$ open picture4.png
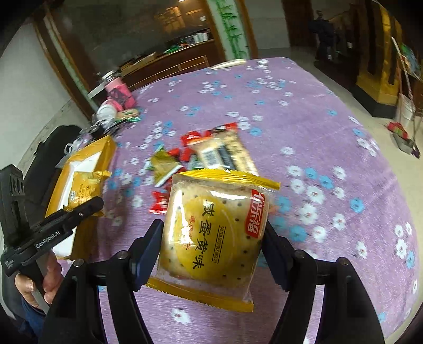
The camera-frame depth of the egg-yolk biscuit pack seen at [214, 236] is 9.7 cm.
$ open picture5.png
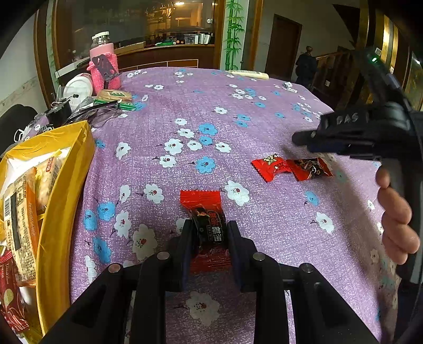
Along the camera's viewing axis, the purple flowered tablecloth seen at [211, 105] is 26.7 cm out.
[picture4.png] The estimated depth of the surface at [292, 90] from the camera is 32.0 cm.
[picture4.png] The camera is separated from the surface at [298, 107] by 27.8 cm.
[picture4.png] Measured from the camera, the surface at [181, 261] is 9.4 cm away.
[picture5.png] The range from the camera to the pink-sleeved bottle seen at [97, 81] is 28.1 cm.
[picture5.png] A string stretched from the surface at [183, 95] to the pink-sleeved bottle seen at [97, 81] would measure 24.8 cm.
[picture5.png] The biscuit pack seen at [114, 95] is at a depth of 24.0 cm.
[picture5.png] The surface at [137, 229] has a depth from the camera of 11.8 cm.
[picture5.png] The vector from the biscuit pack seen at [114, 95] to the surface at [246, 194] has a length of 29.5 cm.
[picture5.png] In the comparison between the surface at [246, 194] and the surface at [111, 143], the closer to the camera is the surface at [246, 194].
